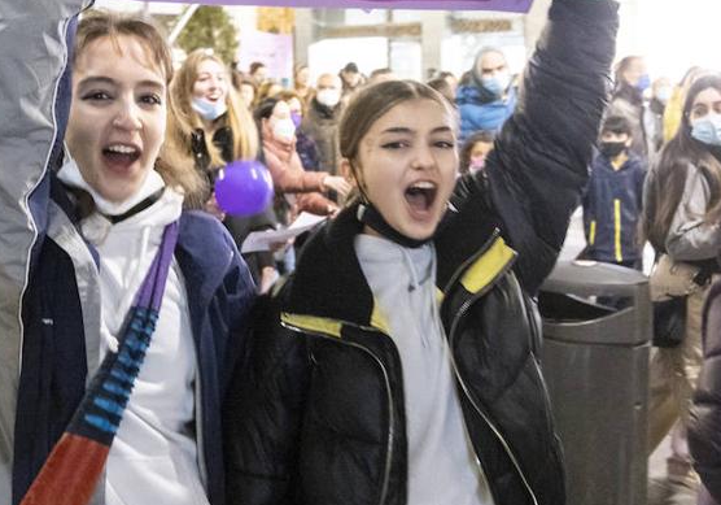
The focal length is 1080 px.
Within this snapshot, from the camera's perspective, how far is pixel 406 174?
2.21 meters

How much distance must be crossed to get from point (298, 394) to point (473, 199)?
59 centimetres

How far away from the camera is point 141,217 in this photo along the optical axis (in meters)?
1.91

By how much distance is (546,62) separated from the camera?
7.58 feet

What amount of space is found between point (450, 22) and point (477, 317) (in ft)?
65.4

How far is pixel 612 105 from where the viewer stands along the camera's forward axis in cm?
775

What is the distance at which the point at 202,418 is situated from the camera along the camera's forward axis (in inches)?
77.1

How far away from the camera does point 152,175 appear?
1.99m

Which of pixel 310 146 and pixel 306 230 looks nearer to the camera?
pixel 306 230

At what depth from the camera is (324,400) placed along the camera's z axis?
209 cm

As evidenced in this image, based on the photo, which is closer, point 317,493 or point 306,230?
point 317,493

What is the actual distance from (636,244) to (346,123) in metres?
5.30

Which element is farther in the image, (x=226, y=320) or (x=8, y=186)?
(x=226, y=320)

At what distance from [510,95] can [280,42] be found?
4421mm

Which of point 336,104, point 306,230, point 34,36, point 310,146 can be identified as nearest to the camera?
point 34,36

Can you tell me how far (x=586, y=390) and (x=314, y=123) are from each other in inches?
292

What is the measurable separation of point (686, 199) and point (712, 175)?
6.7 inches

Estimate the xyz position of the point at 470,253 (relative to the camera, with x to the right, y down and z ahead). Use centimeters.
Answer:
(21, 0, 223)

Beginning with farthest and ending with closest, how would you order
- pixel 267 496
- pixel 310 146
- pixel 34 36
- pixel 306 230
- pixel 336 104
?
1. pixel 336 104
2. pixel 310 146
3. pixel 306 230
4. pixel 267 496
5. pixel 34 36

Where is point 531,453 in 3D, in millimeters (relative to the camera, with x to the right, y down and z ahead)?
(325, 390, 2200)

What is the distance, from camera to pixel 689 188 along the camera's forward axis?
5535mm

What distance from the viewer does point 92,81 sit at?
1.83 m

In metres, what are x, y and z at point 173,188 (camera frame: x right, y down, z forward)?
(-0.36, -0.12, 2.03)
